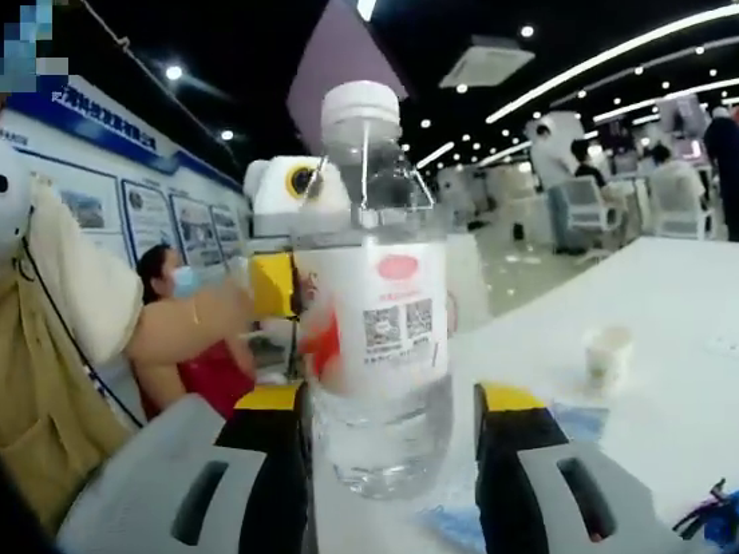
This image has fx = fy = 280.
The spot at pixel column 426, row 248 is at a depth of 8.8 centimetres.
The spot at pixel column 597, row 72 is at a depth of 252.4 centimetres.
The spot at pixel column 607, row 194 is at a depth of 192.6 centimetres.
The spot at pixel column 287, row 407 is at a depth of 8.4 centimetres.
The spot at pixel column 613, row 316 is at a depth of 39.2 centimetres.
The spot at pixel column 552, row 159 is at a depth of 269.7 centimetres.
